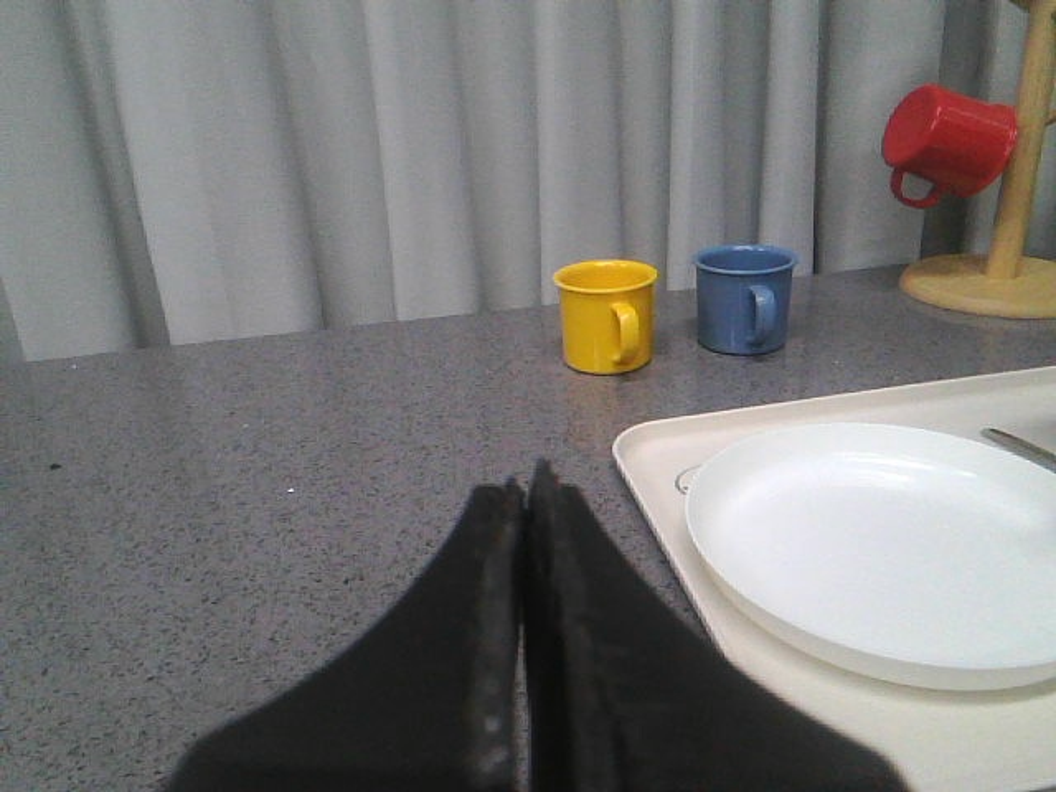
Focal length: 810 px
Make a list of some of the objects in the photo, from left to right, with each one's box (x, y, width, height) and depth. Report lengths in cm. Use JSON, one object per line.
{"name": "gray curtain", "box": [0, 0, 1026, 361], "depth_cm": 67.5}
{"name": "yellow mug", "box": [553, 259, 105, 116], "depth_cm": 58.2}
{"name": "beige tray", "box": [612, 366, 444, 426], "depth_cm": 28.4}
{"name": "white plate", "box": [686, 422, 370, 268], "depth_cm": 37.7}
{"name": "blue mug", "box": [695, 244, 102, 111], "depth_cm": 60.4}
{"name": "red mug", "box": [883, 84, 135, 124], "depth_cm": 63.7}
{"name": "wooden mug tree", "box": [899, 0, 157, 318], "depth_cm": 70.9}

